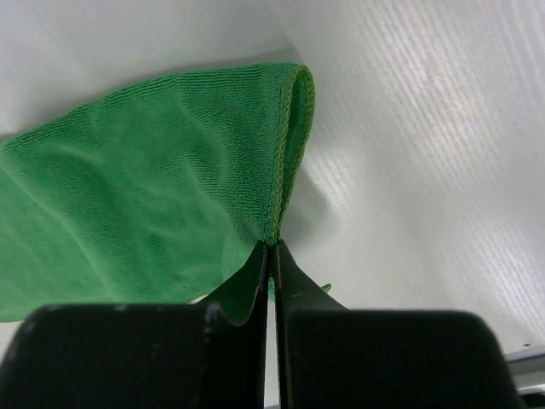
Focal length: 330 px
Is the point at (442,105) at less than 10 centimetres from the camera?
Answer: No.
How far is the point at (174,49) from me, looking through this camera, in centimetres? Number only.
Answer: 17.2
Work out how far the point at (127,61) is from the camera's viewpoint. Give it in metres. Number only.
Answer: 0.179
